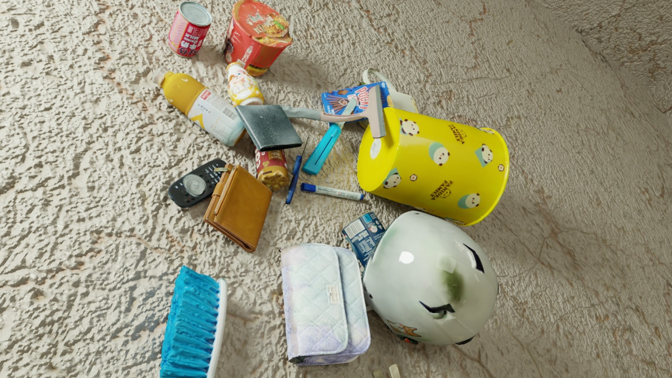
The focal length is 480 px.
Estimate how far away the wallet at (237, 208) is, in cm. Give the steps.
Edges: (251, 174), (228, 237)
True size ≈ 11.5 cm
Apparent size = sqrt((251 - 228)^2 + (237 - 174)^2) = 67 px
Distance = focal length * true size / apparent size = 480 * 11.5 / 67 = 82.4 cm
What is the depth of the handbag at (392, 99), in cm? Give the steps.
Edges: (363, 71), (418, 112)
True size ≈ 17.4 cm
Apparent size = sqrt((418 - 363)^2 + (112 - 71)^2) = 69 px
Distance = focal length * true size / apparent size = 480 * 17.4 / 69 = 121.0 cm
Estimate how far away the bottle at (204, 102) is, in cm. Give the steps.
Edges: (155, 72), (243, 136)
True size ≈ 20.0 cm
Apparent size = sqrt((243 - 155)^2 + (136 - 72)^2) = 109 px
Distance = focal length * true size / apparent size = 480 * 20.0 / 109 = 88.1 cm
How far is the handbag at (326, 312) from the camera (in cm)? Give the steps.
Edges: (326, 244), (326, 364)
True size ≈ 19.9 cm
Apparent size = 364 - 244 = 120 px
Distance = focal length * true size / apparent size = 480 * 19.9 / 120 = 79.6 cm
